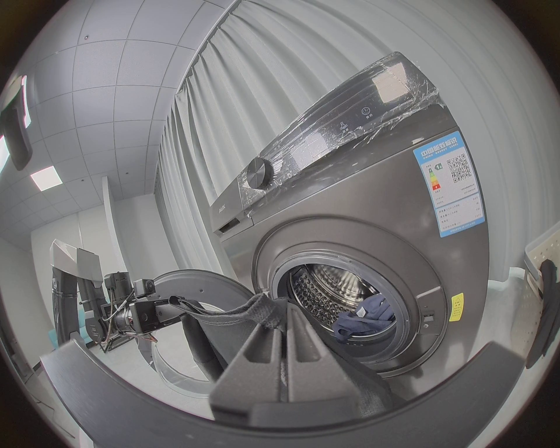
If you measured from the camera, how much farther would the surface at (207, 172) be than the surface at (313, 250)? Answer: ~107.9cm.
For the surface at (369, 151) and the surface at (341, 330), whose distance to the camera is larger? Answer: The surface at (341, 330).
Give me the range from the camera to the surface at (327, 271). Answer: ~62.3cm.
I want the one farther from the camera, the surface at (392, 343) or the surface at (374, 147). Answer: The surface at (392, 343).
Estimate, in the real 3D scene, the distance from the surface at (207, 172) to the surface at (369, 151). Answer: ~150.4cm.
